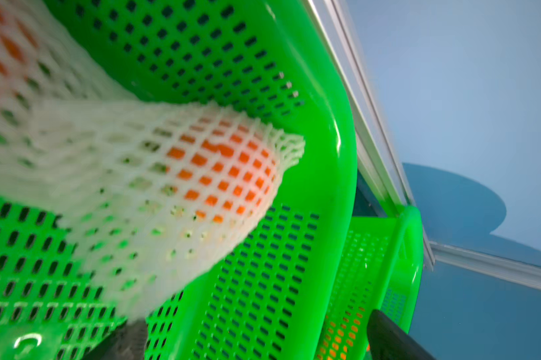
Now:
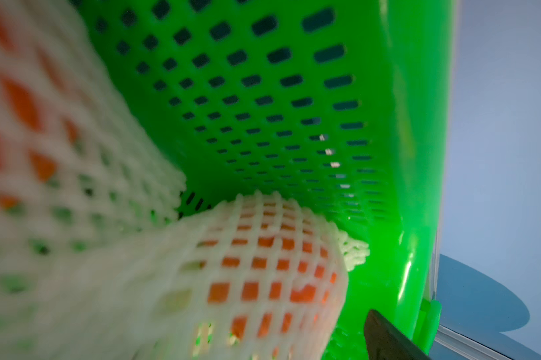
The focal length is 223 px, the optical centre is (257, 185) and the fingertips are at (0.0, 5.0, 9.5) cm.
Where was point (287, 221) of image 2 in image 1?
[210, 111]
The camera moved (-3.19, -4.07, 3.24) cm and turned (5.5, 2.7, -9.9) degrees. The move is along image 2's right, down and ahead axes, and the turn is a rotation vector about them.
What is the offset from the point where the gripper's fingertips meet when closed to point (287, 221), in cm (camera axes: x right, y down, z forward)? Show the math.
In image 1: (210, 111)
Lens distortion: small
Corrected for the turn = (210, 111) rotated by (-5.5, -2.7, 9.9) degrees = (212, 126)
Disparity in y = 126 − 221 = -95 px
Pixels from centre = 126 − 185 = -59 px
Depth = (focal length × move down − pixels from centre × move ahead) / disparity = (223 × (-4.07) − (-59) × 3.24) / (-95) = (-907.61 − (-191.16)) / (-95) = -716.45 / (-95) = 7.5 cm
Right of the camera = (x − centre x) × depth / focal length = (287 − 257) × 7.5 / 223 = 1.0 cm
Down from the camera = (y − centre y) × depth / focal length = (221 − 185) × 7.5 / 223 = 1.2 cm
From the fingertips = (right, down, depth) − fingertips = (1.0, 1.2, 7.5) − (0.0, 5.0, 9.5) = (1.0, -3.8, -2.0) cm
Would the fingertips close on that exact spot? no
